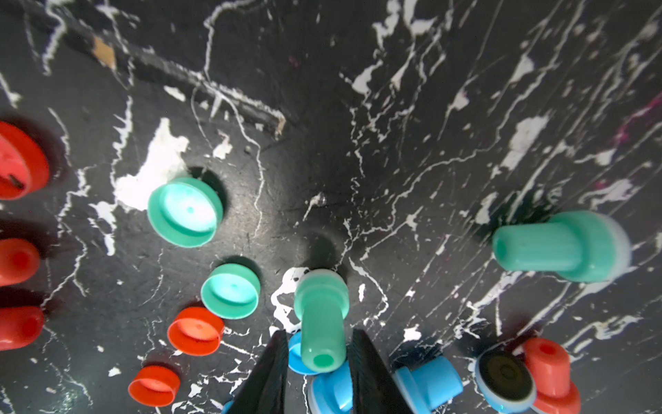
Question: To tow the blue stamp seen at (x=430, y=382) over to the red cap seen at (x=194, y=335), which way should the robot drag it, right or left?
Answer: Left

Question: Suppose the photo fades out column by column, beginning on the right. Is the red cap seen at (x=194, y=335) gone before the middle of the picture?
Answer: No

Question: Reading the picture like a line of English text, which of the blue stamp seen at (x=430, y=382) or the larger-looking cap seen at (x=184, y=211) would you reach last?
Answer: The blue stamp

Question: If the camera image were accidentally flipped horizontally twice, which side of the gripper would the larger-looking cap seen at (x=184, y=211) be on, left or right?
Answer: Left

